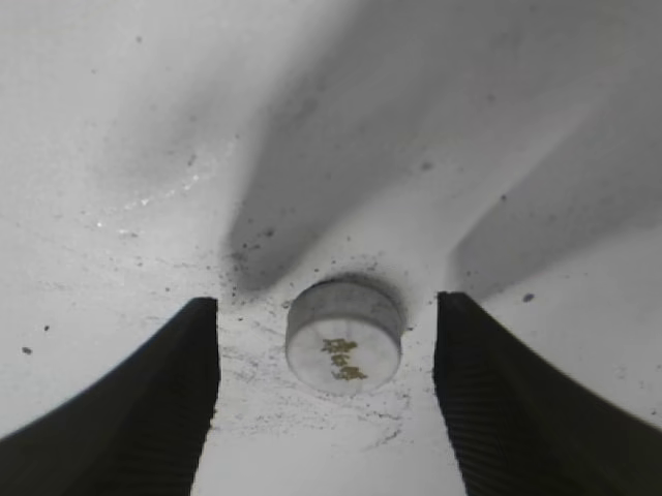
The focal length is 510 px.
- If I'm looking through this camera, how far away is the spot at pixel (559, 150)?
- Around 0.102 m.
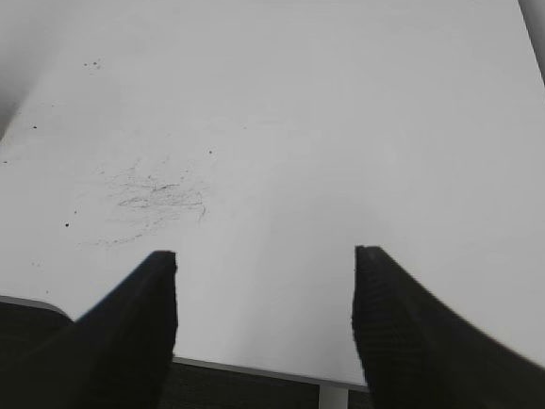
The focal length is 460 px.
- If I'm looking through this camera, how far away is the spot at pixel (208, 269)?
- Around 0.374 m.
